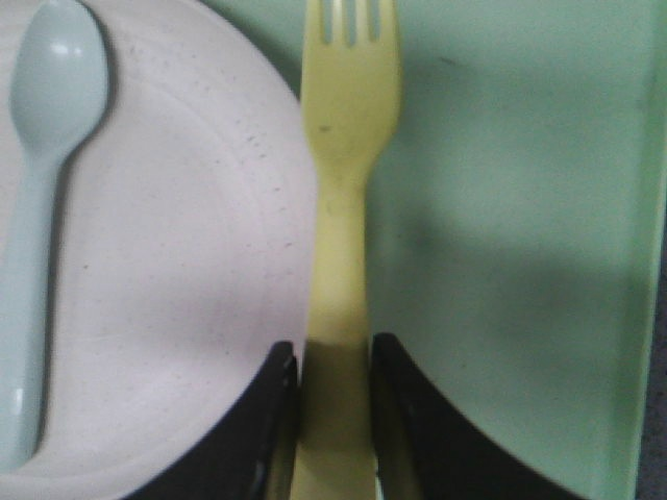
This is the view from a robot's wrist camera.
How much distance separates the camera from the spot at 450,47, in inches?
7.7 inches
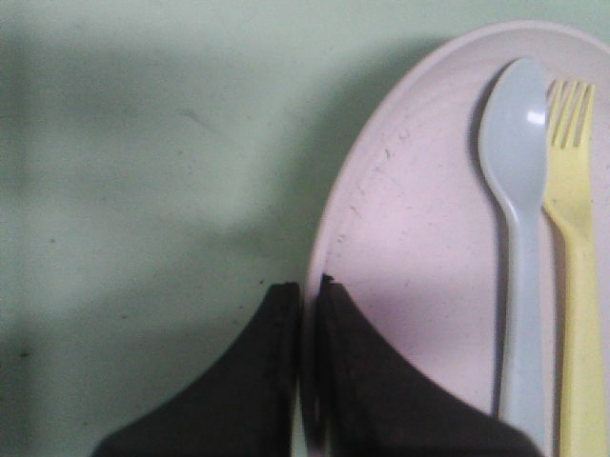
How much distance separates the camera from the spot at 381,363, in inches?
3.2 inches
